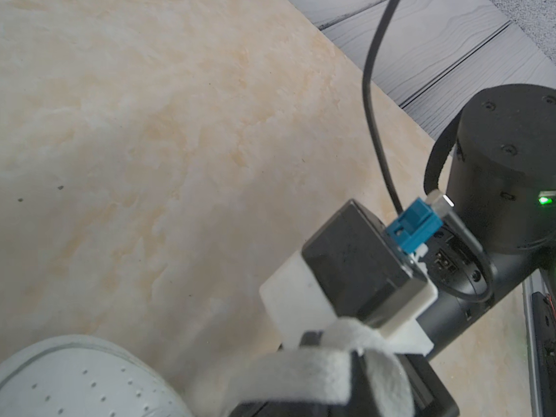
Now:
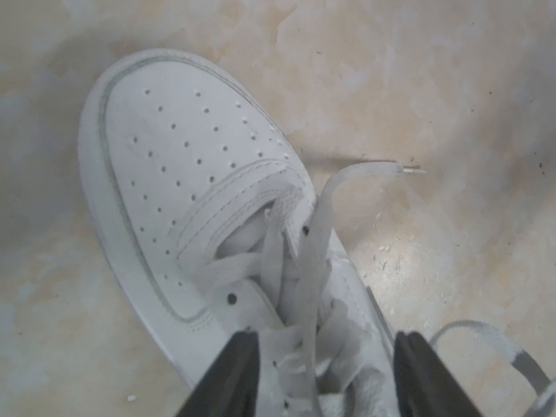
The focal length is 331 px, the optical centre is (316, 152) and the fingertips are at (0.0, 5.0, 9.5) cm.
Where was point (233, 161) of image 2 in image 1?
out of view
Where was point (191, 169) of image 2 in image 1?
out of view
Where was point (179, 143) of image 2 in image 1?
out of view
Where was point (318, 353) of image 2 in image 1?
out of view
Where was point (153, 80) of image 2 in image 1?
[41, 373]
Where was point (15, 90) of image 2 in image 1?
out of view
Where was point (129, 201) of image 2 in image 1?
out of view
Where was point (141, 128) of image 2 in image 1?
out of view
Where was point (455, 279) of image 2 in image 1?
out of view
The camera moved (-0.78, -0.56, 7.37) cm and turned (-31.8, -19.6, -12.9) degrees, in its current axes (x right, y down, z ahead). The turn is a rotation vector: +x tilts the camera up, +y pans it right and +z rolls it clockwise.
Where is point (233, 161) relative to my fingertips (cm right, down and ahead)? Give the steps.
Same point in image 1: out of view, so can't triangulate
Estimated depth ≈ 12.7 cm
Right of the camera = (x − centre x) × depth ÷ focal length = (233 − 316) × 12.7 ÷ 331 = -3.2 cm
Down from the camera = (y − centre y) × depth ÷ focal length = (161 − 152) × 12.7 ÷ 331 = 0.3 cm
From the fingertips = (right, down, depth) − fingertips = (-3.2, 0.3, 12.7) − (0.0, 5.0, 9.5) = (-3.2, -4.7, 3.2) cm
Between the fingers? no
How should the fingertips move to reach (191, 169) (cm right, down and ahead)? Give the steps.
Same point in image 1: out of view, so can't triangulate
Estimated depth ≈ 12.6 cm
Right of the camera = (x − centre x) × depth ÷ focal length = (191 − 316) × 12.6 ÷ 331 = -4.8 cm
Down from the camera = (y − centre y) × depth ÷ focal length = (169 − 152) × 12.6 ÷ 331 = 0.6 cm
From the fingertips = (right, down, depth) − fingertips = (-4.8, 0.6, 12.6) − (0.0, 5.0, 9.5) = (-4.8, -4.4, 3.1) cm
Between the fingers? no
